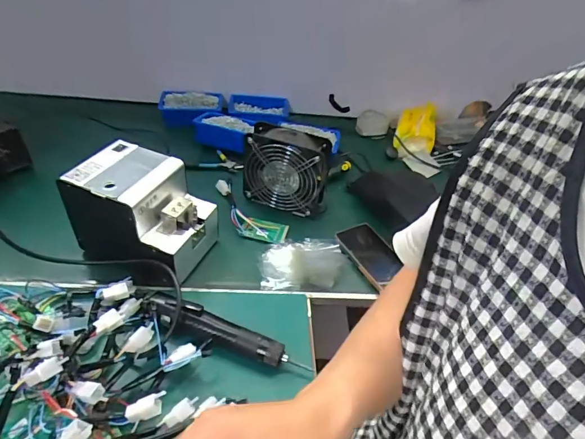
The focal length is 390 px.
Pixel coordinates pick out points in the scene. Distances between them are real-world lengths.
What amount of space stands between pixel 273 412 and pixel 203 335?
12.21 inches

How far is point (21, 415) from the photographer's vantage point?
0.42m

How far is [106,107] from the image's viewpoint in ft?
3.22

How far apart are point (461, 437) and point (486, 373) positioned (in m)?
0.04

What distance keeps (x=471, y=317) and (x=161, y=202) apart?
467 mm

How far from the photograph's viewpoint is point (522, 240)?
202 millimetres

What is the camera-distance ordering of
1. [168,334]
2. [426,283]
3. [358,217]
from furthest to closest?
[358,217] → [168,334] → [426,283]

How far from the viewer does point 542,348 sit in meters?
0.18

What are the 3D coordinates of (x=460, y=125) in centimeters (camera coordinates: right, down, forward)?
(43.2, -24.1, 99.4)

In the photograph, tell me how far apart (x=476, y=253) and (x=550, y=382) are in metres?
0.08

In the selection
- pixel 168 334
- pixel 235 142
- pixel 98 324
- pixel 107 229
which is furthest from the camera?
pixel 235 142

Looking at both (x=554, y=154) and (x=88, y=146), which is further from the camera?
(x=88, y=146)

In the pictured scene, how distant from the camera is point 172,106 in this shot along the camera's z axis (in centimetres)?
93.0

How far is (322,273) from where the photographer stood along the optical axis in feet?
2.02

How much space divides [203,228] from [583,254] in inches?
19.52

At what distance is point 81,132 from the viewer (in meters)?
0.94

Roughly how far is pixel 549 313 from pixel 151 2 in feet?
2.55

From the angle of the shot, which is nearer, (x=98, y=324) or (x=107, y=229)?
(x=98, y=324)

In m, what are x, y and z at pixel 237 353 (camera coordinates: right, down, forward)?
(-0.072, 0.173, 0.500)

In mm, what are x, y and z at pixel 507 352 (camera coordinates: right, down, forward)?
(108, 67, 193)

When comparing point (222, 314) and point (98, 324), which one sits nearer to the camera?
point (98, 324)

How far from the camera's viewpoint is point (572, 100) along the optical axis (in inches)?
8.08

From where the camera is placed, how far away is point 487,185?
0.23 meters
